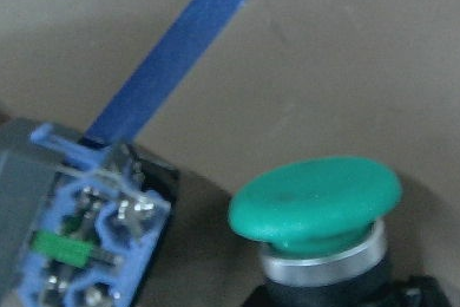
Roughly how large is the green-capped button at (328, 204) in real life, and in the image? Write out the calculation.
Actual size ≈ 4.0 cm
Opposite edges: (231, 226), (400, 188)
Size in pixels = sqrt((400 - 231)^2 + (226 - 188)^2) = 173 px
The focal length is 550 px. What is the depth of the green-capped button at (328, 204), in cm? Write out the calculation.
Distance = focal length * actual size / size in pixels = 550 * 4.0 / 173 = 12.7 cm
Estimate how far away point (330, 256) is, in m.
0.119
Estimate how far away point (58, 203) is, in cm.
10.8
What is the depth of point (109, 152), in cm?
12.3
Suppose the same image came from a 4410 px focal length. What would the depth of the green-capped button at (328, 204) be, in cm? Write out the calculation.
Distance = focal length * actual size / size in pixels = 4410 * 4.0 / 173 = 102.0 cm
